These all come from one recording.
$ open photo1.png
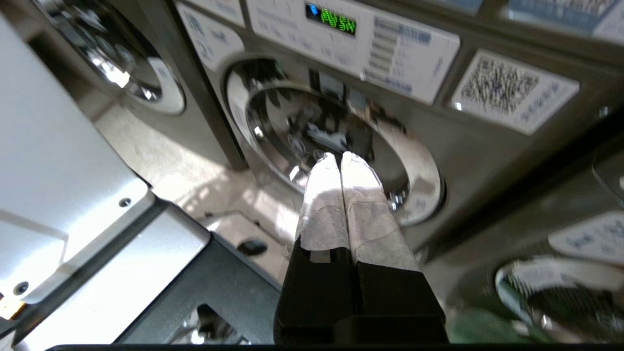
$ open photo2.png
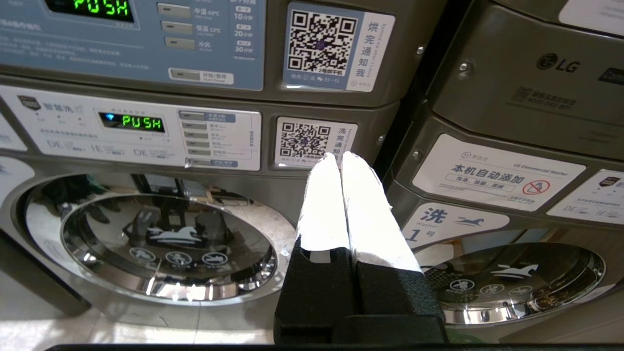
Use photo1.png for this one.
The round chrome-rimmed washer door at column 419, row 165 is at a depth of 553 millimeters.
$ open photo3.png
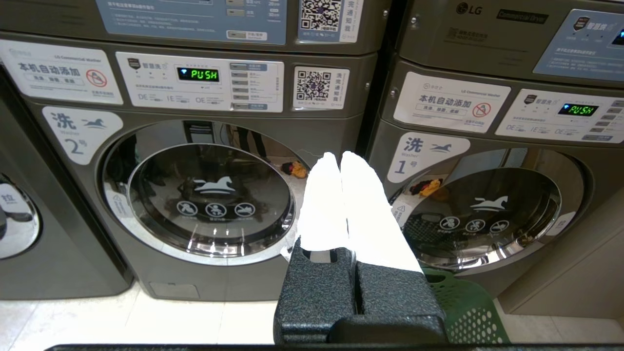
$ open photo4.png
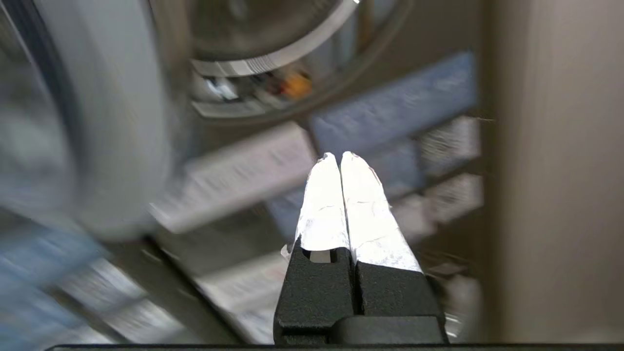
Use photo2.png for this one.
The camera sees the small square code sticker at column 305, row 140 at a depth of 408 millimeters.
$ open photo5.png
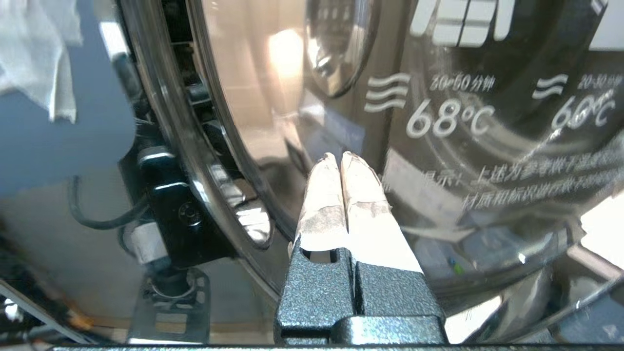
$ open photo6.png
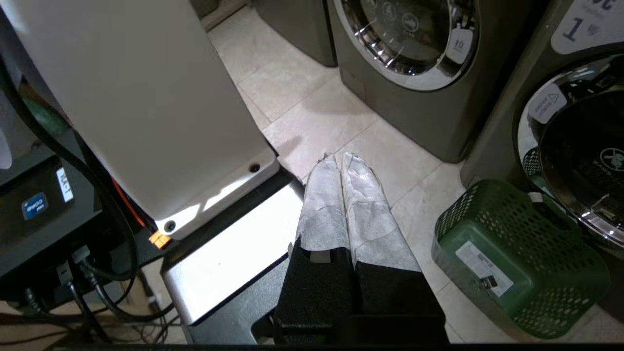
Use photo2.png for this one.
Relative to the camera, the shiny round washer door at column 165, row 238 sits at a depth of 617 millimeters.
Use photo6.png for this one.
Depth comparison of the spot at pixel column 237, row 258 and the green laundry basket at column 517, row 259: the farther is the green laundry basket at column 517, row 259.
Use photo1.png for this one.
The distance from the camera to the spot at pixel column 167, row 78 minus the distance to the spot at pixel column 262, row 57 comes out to 333 millimeters.
